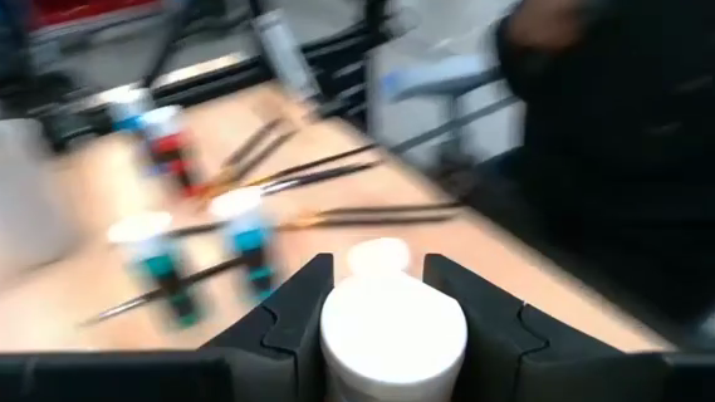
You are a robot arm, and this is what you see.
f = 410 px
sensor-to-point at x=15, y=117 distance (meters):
0.51
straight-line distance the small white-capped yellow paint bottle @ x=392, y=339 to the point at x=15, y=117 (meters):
0.65
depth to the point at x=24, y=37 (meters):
0.53
